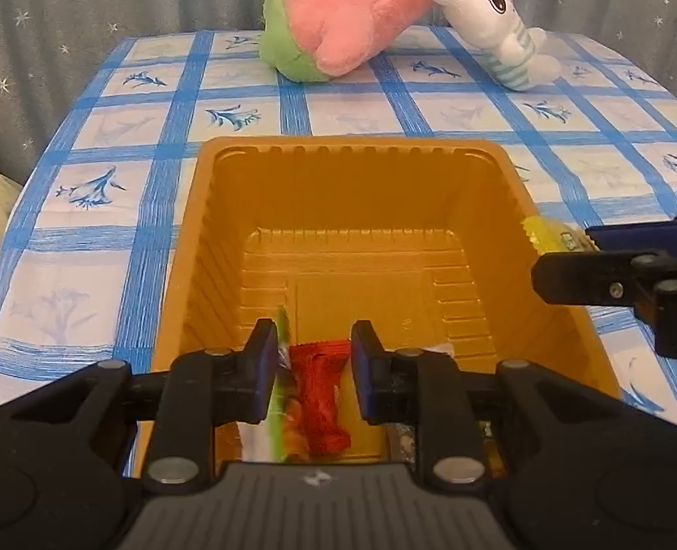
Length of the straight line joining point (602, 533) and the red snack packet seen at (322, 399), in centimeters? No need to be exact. Approx. 20 cm.
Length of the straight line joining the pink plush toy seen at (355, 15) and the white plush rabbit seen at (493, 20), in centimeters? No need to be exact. Approx. 15 cm.
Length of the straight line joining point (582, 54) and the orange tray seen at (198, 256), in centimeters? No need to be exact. Approx. 69 cm.
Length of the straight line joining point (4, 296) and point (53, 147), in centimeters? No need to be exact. Approx. 19 cm.
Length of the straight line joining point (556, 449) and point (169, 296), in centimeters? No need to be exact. Approx. 20 cm.
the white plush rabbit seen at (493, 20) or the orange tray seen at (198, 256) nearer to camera The orange tray.
